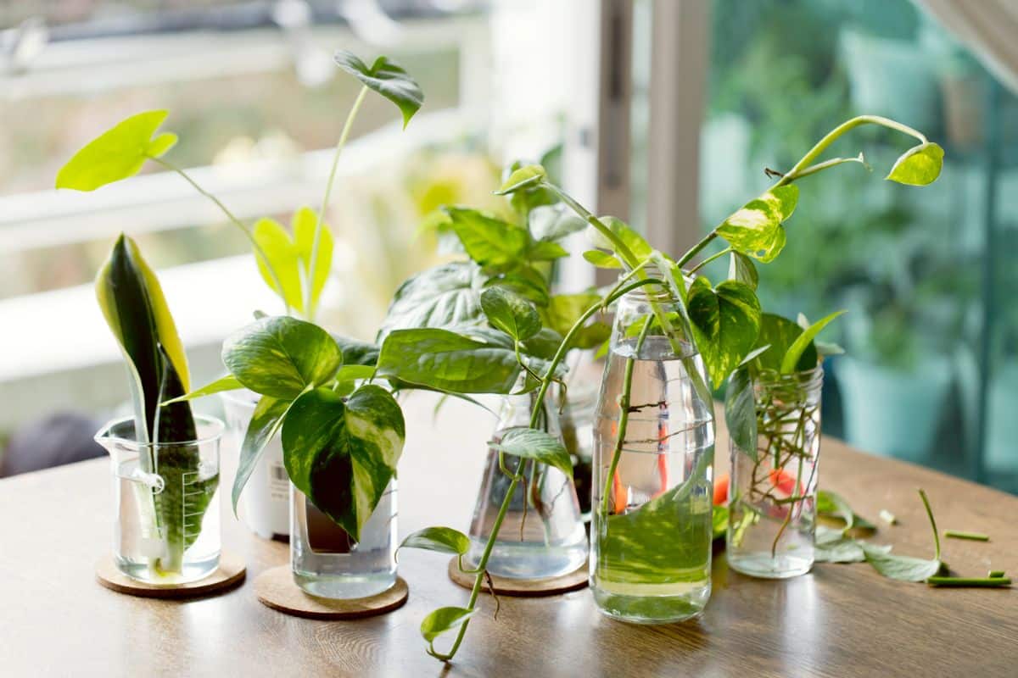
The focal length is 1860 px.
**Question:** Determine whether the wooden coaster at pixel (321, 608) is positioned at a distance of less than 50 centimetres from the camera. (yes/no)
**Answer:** no

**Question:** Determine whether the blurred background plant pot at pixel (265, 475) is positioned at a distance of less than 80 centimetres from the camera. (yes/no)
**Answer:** no

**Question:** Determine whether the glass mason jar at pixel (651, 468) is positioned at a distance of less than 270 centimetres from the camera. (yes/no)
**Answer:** yes

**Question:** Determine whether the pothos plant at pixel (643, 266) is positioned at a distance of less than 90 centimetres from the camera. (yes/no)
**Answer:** no

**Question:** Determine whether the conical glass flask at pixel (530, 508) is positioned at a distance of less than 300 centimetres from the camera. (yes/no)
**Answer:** yes

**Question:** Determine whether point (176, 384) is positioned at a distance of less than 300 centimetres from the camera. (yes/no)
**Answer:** yes

